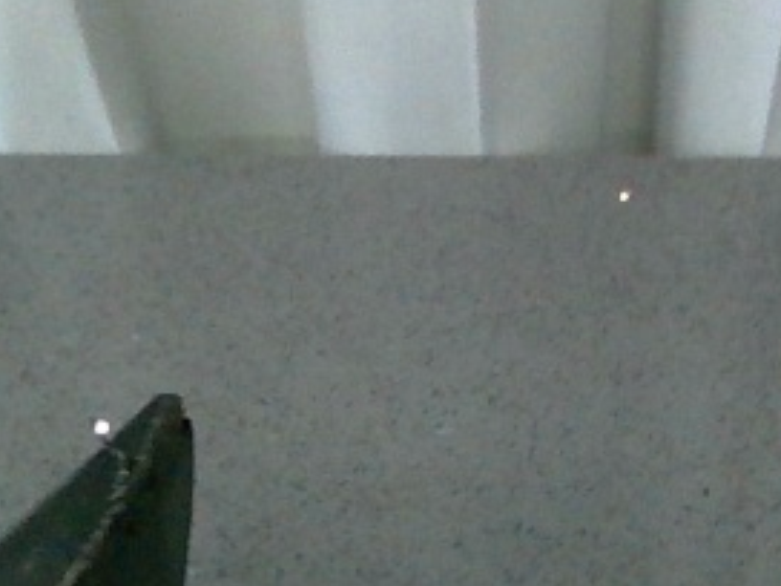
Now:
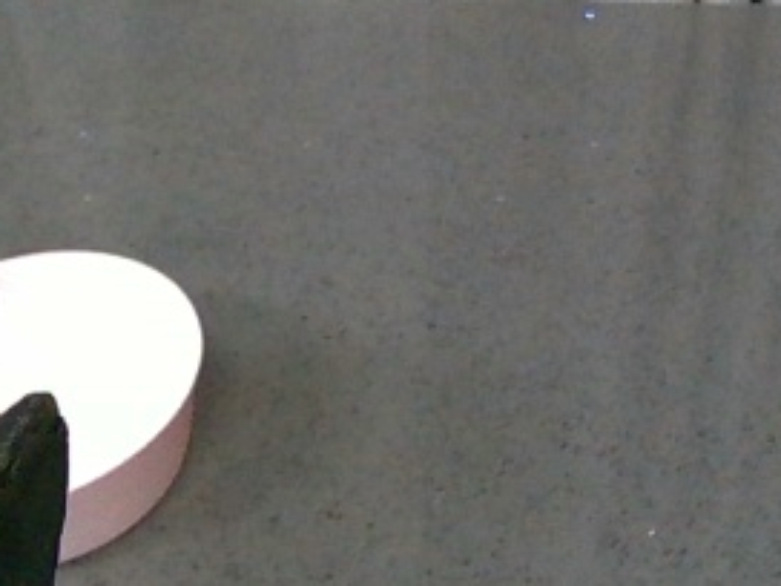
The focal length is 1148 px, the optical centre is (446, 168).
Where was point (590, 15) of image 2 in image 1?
[678, 183]
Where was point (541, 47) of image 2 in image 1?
[624, 236]
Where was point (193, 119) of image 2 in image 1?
[209, 360]
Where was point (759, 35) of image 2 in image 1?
out of view
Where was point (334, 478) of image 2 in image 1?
out of view
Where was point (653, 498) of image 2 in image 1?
out of view
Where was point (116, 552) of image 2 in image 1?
out of view
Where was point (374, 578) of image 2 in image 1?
out of view
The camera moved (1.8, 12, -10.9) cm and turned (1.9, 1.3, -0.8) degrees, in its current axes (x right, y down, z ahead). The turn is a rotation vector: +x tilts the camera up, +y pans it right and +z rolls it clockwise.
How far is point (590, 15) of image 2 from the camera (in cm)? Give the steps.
In image 1: (678, 183)
Lens distortion: small
With the camera's turn undone = (678, 183) rotated by (-1.9, -1.3, 0.8) degrees = (651, 224)
Disparity in y = 224 - 15 = 209 px
Pixels from centre = 224 - 168 = 56 px
Depth = (focal length · move down - pixels from centre · move ahead) / disparity = (1148 · 12 - 56 · (-10.9)) / 209 = (13776 - (-610.4)) / 209 = 14386.4 / 209 = 68.8 cm
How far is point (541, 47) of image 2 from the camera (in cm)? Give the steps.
In image 1: (624, 236)
Lens distortion: small
With the camera's turn undone = (624, 236) rotated by (-1.9, -1.3, 0.8) degrees = (597, 276)
Disparity in y = 276 - 47 = 229 px
Pixels from centre = 276 - 168 = 108 px
Depth = (focal length · move down - pixels from centre · move ahead) / disparity = (1148 · 12 - 108 · (-10.9)) / 229 = (13776 - (-1177.2)) / 229 = 14953.2 / 229 = 65.3 cm
